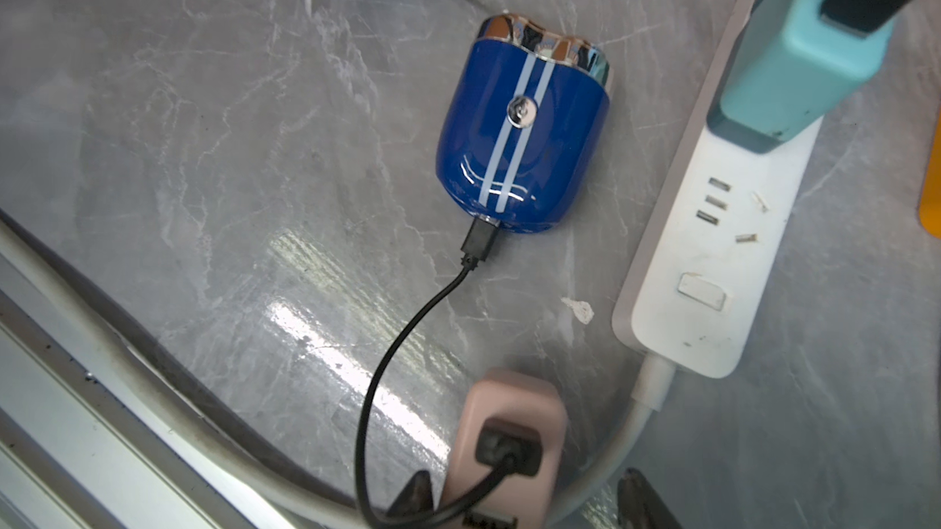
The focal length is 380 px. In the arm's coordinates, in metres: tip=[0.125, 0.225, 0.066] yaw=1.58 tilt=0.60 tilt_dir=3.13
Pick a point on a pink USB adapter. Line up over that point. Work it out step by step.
Pink USB adapter: at (524, 499)
Spot straight below the gripper: (529, 491)
Error right in the picture ≈ -0.001 m
Error up in the picture ≈ -0.001 m
Picture right, in the arm's axes = (cos(yaw), sin(yaw)) = (cos(1.58), sin(1.58)) = (-0.009, 1.000)
Picture up, in the arm's axes = (-sin(yaw), cos(yaw)) = (-1.000, -0.009)
Move = error right × picture right + error up × picture up = -0.001 × (-0.009, 1.000) + (-0.001) × (-1.000, -0.009) = (0.001, -0.001) m
Goal = tip + move = (0.125, 0.225) + (0.001, -0.001) = (0.126, 0.224) m
Length of the move = √(0.001² + (-0.001)²) = 0.001 m
Lined up before moving (within 0.02 m)? 0.001 < 0.02, so yes
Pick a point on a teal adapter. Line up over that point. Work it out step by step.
Teal adapter: at (803, 59)
Spot straight below the gripper: (529, 491)
Error right in the picture ≈ 0.070 m
Error up in the picture ≈ 0.101 m
Picture right, in the arm's axes = (cos(yaw), sin(yaw)) = (cos(1.58), sin(1.58)) = (-0.009, 1.000)
Picture up, in the arm's axes = (-sin(yaw), cos(yaw)) = (-1.000, -0.009)
Move = error right × picture right + error up × picture up = 0.070 × (-0.009, 1.000) + 0.101 × (-1.000, -0.009) = (-0.102, 0.069) m
Goal = tip + move = (0.125, 0.225) + (-0.102, 0.069) = (0.023, 0.294) m
Length of the move = √((-0.102)² + 0.069²) = 0.123 m
Lined up before moving (within 0.02 m)? 0.123 ≥ 0.02, so no
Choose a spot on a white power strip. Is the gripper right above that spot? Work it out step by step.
White power strip: at (702, 247)
Spot straight below the gripper: (529, 491)
Error right in the picture ≈ 0.062 m
Error up in the picture ≈ 0.064 m
Picture right, in the arm's axes = (cos(yaw), sin(yaw)) = (cos(1.58), sin(1.58)) = (-0.009, 1.000)
Picture up, in the arm's axes = (-sin(yaw), cos(yaw)) = (-1.000, -0.009)
Move = error right × picture right + error up × picture up = 0.062 × (-0.009, 1.000) + 0.064 × (-1.000, -0.009) = (-0.065, 0.061) m
Goal = tip + move = (0.125, 0.225) + (-0.065, 0.061) = (0.060, 0.286) m
Length of the move = √((-0.065)² + 0.061²) = 0.089 m
Lined up (within 0.02 m)? 0.089 ≥ 0.02, so no
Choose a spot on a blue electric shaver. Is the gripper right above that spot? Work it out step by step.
Blue electric shaver: at (522, 129)
Spot straight below the gripper: (529, 491)
Error right in the picture ≈ -0.002 m
Error up in the picture ≈ 0.101 m
Picture right, in the arm's axes = (cos(yaw), sin(yaw)) = (cos(1.58), sin(1.58)) = (-0.009, 1.000)
Picture up, in the arm's axes = (-sin(yaw), cos(yaw)) = (-1.000, -0.009)
Move = error right × picture right + error up × picture up = -0.002 × (-0.009, 1.000) + 0.101 × (-1.000, -0.009) = (-0.101, -0.003) m
Goal = tip + move = (0.125, 0.225) + (-0.101, -0.003) = (0.024, 0.222) m
Length of the move = √((-0.101)² + (-0.003)²) = 0.101 m
Lined up (within 0.02 m)? 0.101 ≥ 0.02, so no
